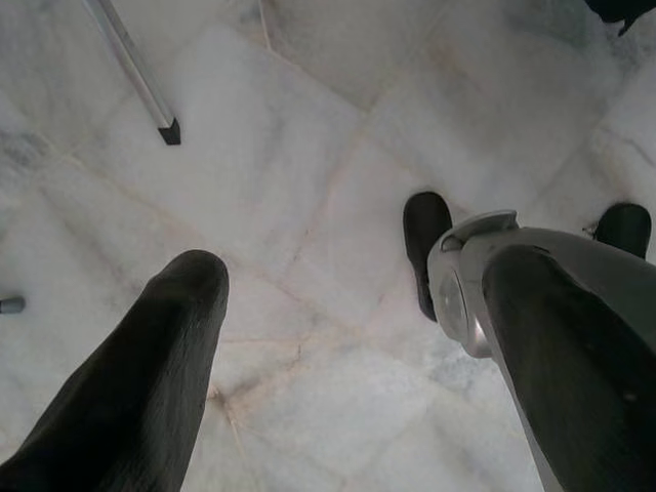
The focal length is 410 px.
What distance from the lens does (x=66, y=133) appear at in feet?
1.947

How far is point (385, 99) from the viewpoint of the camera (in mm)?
562

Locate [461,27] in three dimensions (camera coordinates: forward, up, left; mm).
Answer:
(541, 295, -174)

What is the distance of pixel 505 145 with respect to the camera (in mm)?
563

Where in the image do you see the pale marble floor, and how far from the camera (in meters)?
(308,173), 0.585 meters

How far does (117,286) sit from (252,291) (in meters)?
0.217

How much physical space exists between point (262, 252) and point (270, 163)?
0.426ft

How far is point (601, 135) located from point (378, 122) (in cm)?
30.1

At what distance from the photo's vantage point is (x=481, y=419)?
0.633 m

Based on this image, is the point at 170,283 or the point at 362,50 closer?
the point at 170,283

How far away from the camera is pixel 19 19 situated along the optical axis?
1.861 feet

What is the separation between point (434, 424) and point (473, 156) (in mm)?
410

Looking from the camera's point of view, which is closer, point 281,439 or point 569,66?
point 569,66

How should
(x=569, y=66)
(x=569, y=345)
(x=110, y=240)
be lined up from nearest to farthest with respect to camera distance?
(x=569, y=345)
(x=569, y=66)
(x=110, y=240)

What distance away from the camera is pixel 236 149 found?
583 mm

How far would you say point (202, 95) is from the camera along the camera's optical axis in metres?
0.572

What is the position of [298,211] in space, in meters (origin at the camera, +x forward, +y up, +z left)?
(0.595, 0.054, 0.046)

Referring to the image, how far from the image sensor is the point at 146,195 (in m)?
0.604
